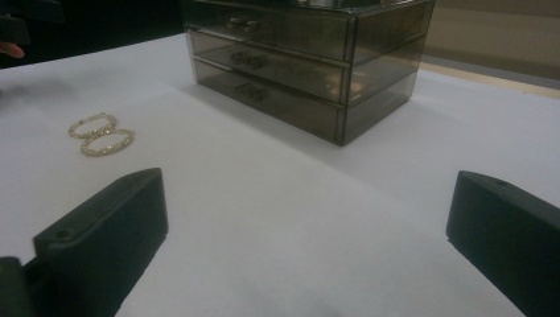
In the comparison between point (358,200) and the organizer seen at (304,60), the closer to the camera is point (358,200).
In this image, the depth of the earrings seen at (101,135) is roughly 27.6 centimetres.
From where the picture was taken, point (194,73) is about 37.4 centimetres away.
The picture puts point (464,289) at a depth of 14.5 centimetres.
